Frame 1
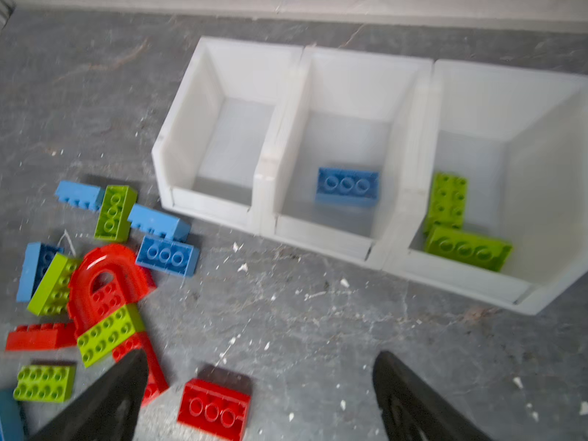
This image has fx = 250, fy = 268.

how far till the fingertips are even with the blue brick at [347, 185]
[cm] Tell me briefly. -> Around 19.1 centimeters forward.
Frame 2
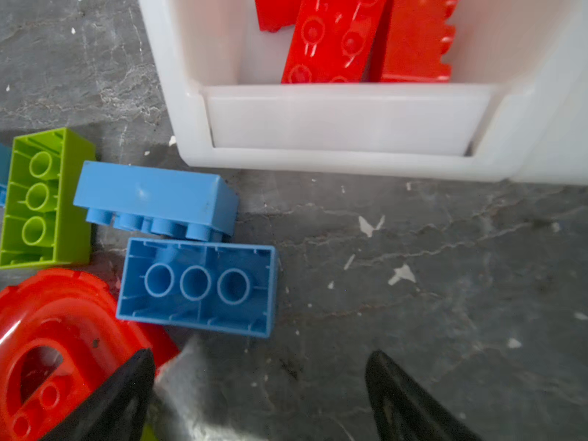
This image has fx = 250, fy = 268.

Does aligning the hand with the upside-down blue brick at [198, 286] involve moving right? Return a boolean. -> false
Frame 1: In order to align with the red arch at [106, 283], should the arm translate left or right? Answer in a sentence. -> Pretty sure it's left.
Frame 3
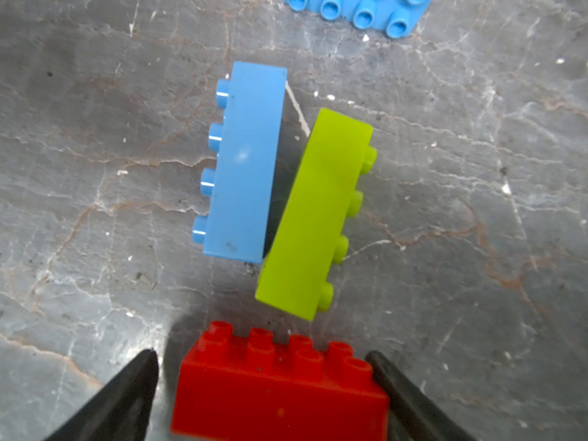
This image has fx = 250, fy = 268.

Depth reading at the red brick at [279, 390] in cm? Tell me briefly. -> 7.3 centimeters, roughly.
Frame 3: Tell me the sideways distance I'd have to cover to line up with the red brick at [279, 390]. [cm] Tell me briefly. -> Best guess: 0.6 centimeters to the right.
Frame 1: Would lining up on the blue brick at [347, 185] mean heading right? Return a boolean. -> true
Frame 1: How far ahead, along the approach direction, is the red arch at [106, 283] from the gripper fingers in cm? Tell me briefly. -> Roughly 17.8 centimeters ahead of the tips.
